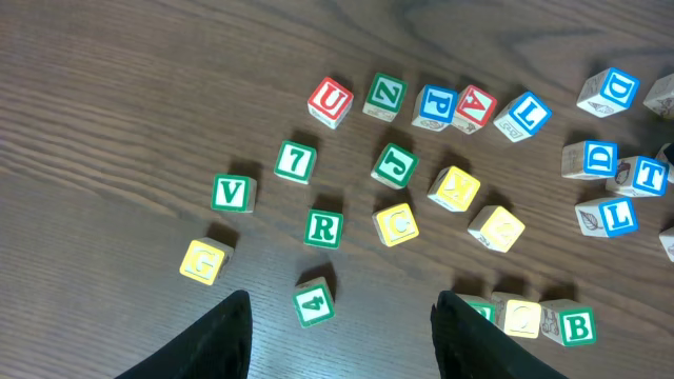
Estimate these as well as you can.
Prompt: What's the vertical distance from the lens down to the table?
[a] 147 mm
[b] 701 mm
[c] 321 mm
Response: c

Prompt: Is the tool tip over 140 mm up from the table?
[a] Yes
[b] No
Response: a

